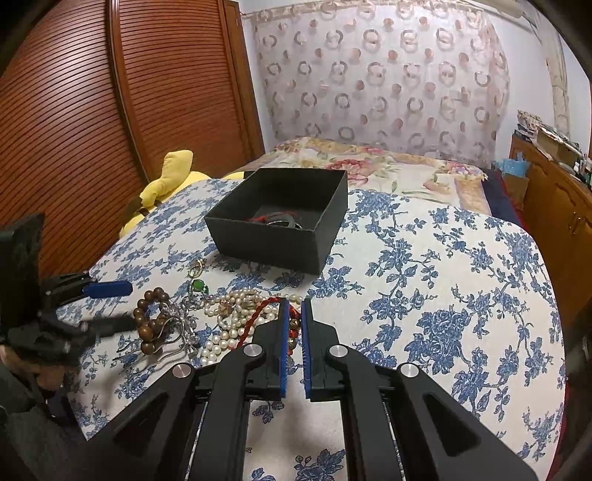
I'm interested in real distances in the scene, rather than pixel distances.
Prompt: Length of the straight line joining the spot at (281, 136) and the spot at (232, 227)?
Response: approx 2277 mm

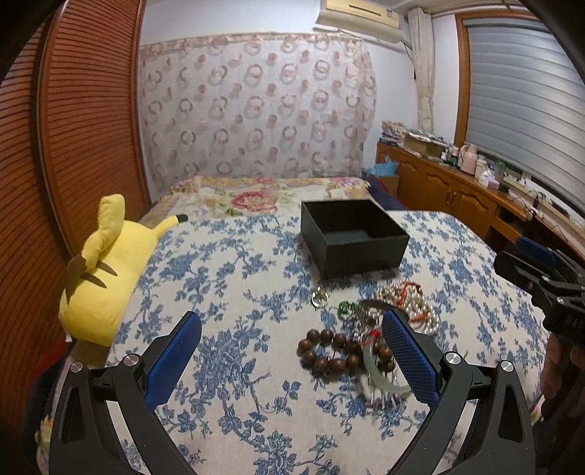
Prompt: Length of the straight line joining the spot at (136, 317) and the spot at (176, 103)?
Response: approx 2125 mm

